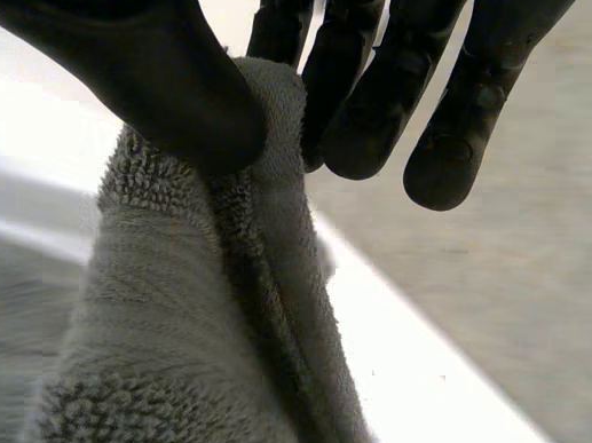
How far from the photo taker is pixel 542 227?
0.56 metres

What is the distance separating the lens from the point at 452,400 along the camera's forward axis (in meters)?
0.49

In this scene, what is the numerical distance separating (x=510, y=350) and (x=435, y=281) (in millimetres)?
130

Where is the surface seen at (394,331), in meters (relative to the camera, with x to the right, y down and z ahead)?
(0.122, 0.136, 0.566)

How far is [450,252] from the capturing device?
635 mm

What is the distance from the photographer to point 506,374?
1.829 feet

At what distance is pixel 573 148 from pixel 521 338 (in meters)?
0.24

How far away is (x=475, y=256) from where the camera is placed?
610 millimetres

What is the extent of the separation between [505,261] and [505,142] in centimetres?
16.3

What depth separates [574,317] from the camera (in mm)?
520

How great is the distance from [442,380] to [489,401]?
6.7 cm

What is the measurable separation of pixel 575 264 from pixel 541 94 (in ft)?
0.75

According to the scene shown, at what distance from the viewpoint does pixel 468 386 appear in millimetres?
532

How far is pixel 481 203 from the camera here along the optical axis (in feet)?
2.03

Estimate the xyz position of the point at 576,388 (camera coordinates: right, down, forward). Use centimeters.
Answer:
(31.4, 18.7, 50.7)

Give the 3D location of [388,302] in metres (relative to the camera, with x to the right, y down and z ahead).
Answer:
(0.129, 0.113, 0.631)

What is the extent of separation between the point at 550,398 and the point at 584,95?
0.37 metres

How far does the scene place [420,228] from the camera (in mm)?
672
